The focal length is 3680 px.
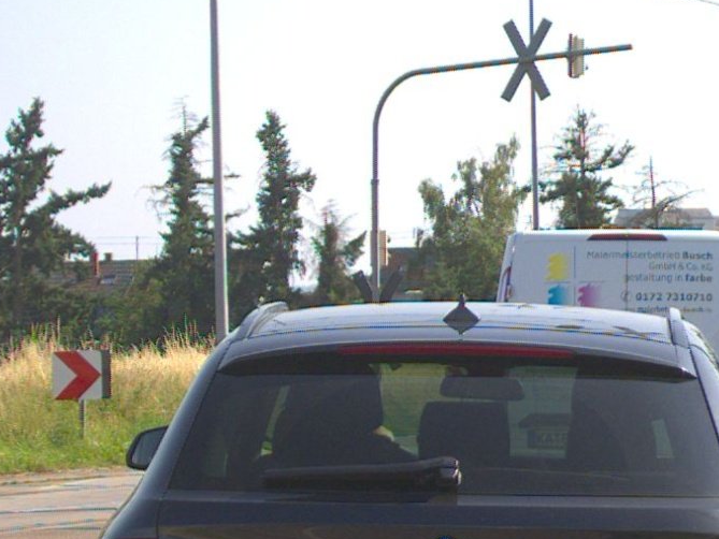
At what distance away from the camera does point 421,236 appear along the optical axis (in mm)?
56489

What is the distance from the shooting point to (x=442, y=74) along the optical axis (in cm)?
5638

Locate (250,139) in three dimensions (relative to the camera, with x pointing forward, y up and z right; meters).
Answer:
(45.86, 1.61, -1.34)

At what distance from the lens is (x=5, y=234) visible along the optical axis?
3575 centimetres

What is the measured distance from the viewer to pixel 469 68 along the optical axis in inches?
2199

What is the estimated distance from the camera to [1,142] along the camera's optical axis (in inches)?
1408

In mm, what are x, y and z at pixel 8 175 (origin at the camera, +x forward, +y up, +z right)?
(35798, 904, -3385)

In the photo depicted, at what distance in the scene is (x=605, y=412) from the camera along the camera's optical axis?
313 inches

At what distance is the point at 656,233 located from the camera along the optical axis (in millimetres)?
23800

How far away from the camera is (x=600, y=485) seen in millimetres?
7907

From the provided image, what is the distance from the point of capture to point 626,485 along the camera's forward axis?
7.88 metres

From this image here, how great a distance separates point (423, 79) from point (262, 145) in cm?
1054

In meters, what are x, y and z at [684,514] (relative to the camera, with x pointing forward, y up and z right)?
(7.93, -0.53, 0.70)
